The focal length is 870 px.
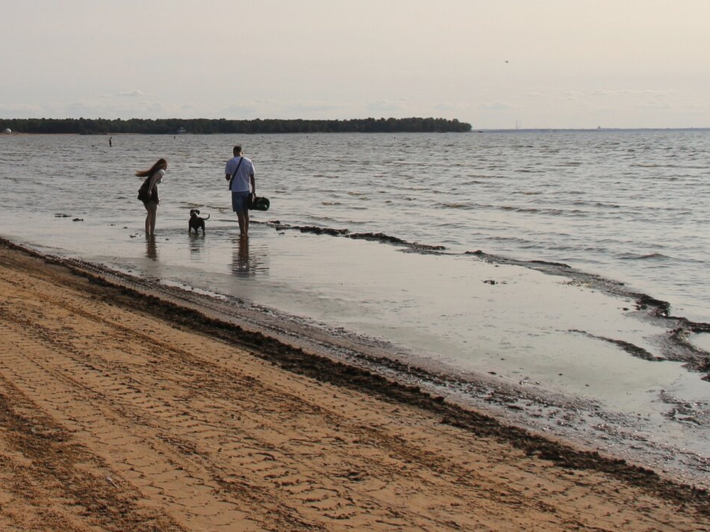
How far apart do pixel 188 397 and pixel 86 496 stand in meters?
1.74

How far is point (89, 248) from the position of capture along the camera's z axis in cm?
1523

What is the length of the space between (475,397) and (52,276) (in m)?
6.57

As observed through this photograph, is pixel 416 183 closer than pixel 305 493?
No

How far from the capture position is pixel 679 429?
620 cm

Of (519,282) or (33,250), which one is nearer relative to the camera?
(519,282)

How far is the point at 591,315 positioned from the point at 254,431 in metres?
5.75

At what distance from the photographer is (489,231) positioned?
62.1ft

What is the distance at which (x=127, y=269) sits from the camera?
12.8m

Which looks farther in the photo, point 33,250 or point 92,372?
point 33,250

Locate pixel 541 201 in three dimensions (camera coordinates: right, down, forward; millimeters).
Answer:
(5616, -1954, 26306)

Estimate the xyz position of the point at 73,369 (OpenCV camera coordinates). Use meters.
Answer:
(-2.08, 0.77, 6.44)

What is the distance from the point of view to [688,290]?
39.3 feet

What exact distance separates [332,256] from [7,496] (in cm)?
1050

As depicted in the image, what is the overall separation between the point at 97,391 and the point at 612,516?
135 inches

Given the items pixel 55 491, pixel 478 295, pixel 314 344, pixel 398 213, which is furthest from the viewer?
pixel 398 213

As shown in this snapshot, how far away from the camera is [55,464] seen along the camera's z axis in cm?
461

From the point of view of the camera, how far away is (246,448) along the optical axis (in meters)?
5.05

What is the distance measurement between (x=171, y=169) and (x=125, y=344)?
136 feet

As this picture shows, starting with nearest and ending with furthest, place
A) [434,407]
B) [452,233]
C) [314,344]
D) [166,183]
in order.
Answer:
1. [434,407]
2. [314,344]
3. [452,233]
4. [166,183]

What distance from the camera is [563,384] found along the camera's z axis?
7.27 meters

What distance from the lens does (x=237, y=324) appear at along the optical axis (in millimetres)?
8935

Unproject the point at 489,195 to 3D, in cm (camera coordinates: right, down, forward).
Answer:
(448, -234, 2890)
